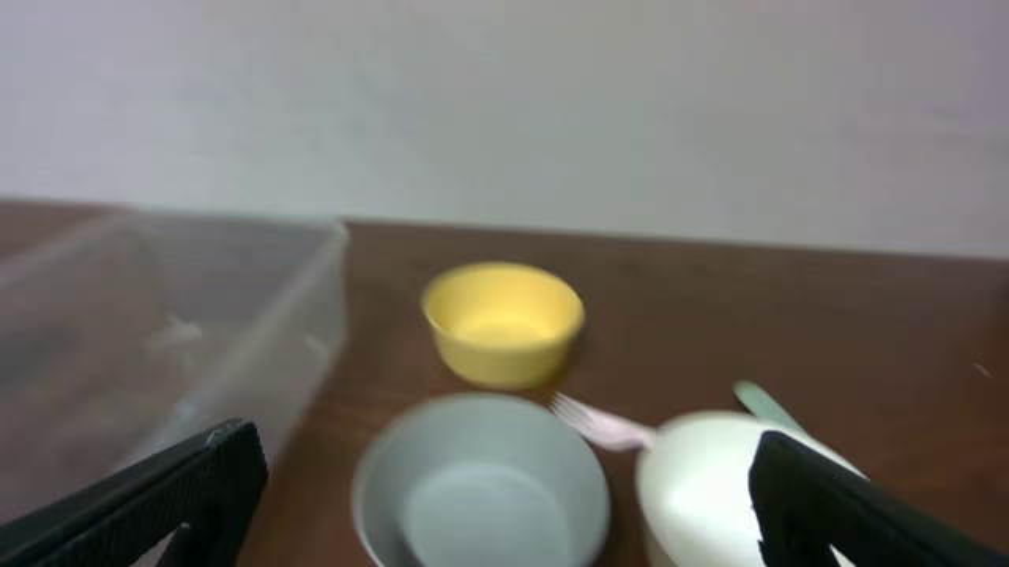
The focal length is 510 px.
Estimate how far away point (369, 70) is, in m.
0.527
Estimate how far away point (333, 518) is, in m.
0.275
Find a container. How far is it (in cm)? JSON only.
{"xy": [174, 312], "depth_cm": 41.9}
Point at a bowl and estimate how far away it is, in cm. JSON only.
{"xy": [481, 493], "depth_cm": 29.2}
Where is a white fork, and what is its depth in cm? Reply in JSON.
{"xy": [604, 427], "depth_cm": 33.8}
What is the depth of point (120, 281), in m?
0.375
